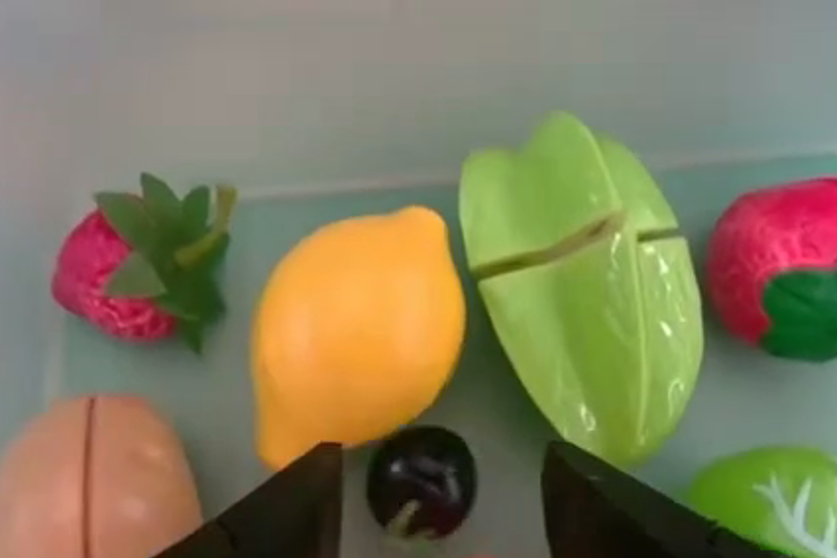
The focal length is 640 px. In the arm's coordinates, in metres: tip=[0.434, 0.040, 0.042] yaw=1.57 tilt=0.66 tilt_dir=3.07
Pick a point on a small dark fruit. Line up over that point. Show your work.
Small dark fruit: pixel (423, 482)
Spot straight below the gripper: (429, 489)
Offset right in the image ≈ -0.002 m
Offset up in the image ≈ 0.002 m
Image right, in the arm's axes = (cos(yaw), sin(yaw)) = (cos(1.57), sin(1.57)) = (0.001, 1.000)
Image up, in the arm's axes = (-sin(yaw), cos(yaw)) = (-1.000, 0.001)
Move = offset right × image right + offset up × image up = -0.002 × (0.001, 1.000) + 0.002 × (-1.000, 0.001) = (-0.002, -0.002) m
New position = tip + move = (0.434, 0.040) + (-0.002, -0.002) = (0.432, 0.038) m
Distance to move = √((-0.002)² + (-0.002)²) = 0.003 m
Lined up to begin with (within 0.02 m)? 0.003 < 0.02, so yes
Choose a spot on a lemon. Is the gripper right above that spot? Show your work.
Lemon: pixel (354, 334)
Spot straight below the gripper: (429, 489)
Offset right in the image ≈ -0.017 m
Offset up in the image ≈ 0.027 m
Image right, in the arm's axes = (cos(yaw), sin(yaw)) = (cos(1.57), sin(1.57)) = (0.001, 1.000)
Image up, in the arm's axes = (-sin(yaw), cos(yaw)) = (-1.000, 0.001)
Move = offset right × image right + offset up × image up = -0.017 × (0.001, 1.000) + 0.027 × (-1.000, 0.001) = (-0.027, -0.017) m
New position = tip + move = (0.434, 0.040) + (-0.027, -0.017) = (0.407, 0.023) m
Distance to move = √((-0.027)² + (-0.017)²) = 0.032 m
Lined up (within 0.02 m)? 0.032 ≥ 0.02, so no
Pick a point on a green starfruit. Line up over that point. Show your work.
Green starfruit: pixel (580, 276)
Spot straight below the gripper: (429, 489)
Offset right in the image ≈ 0.028 m
Offset up in the image ≈ 0.040 m
Image right, in the arm's axes = (cos(yaw), sin(yaw)) = (cos(1.57), sin(1.57)) = (0.001, 1.000)
Image up, in the arm's axes = (-sin(yaw), cos(yaw)) = (-1.000, 0.001)
Move = offset right × image right + offset up × image up = 0.028 × (0.001, 1.000) + 0.040 × (-1.000, 0.001) = (-0.040, 0.028) m
New position = tip + move = (0.434, 0.040) + (-0.040, 0.028) = (0.394, 0.068) m
Distance to move = √((-0.040)² + 0.028²) = 0.049 m
Lined up to begin with (within 0.02 m)? 0.049 ≥ 0.02, so no
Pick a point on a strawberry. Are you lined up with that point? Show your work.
Strawberry: pixel (138, 266)
Spot straight below the gripper: (429, 489)
Offset right in the image ≈ -0.062 m
Offset up in the image ≈ 0.044 m
Image right, in the arm's axes = (cos(yaw), sin(yaw)) = (cos(1.57), sin(1.57)) = (0.001, 1.000)
Image up, in the arm's axes = (-sin(yaw), cos(yaw)) = (-1.000, 0.001)
Move = offset right × image right + offset up × image up = -0.062 × (0.001, 1.000) + 0.044 × (-1.000, 0.001) = (-0.044, -0.062) m
New position = tip + move = (0.434, 0.040) + (-0.044, -0.062) = (0.390, -0.022) m
Distance to move = √((-0.044)² + (-0.062)²) = 0.076 m
Lined up (within 0.02 m)? 0.076 ≥ 0.02, so no
